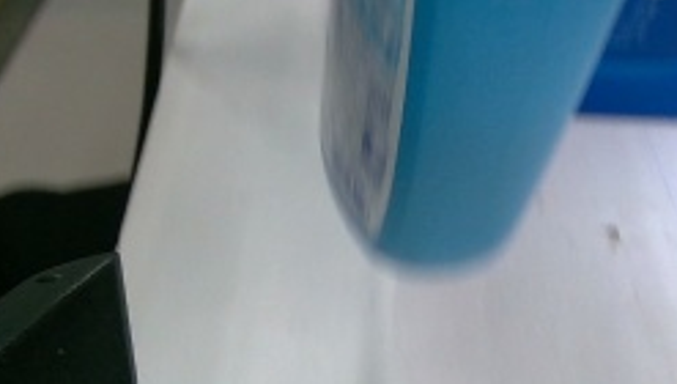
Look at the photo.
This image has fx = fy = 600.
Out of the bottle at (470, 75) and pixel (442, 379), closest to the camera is the bottle at (470, 75).
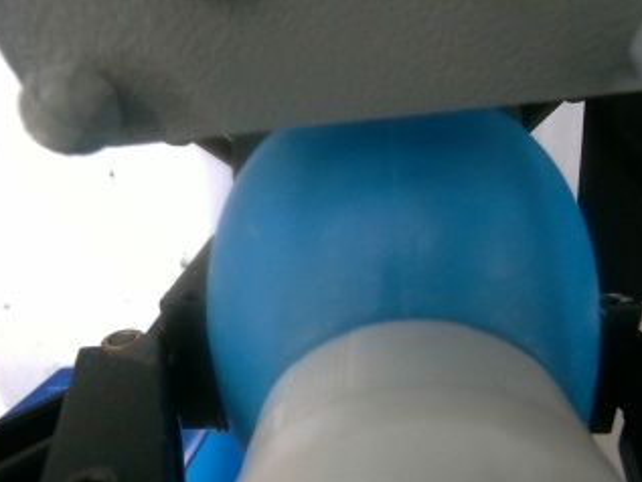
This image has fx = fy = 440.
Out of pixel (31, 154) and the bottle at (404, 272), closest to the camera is the bottle at (404, 272).
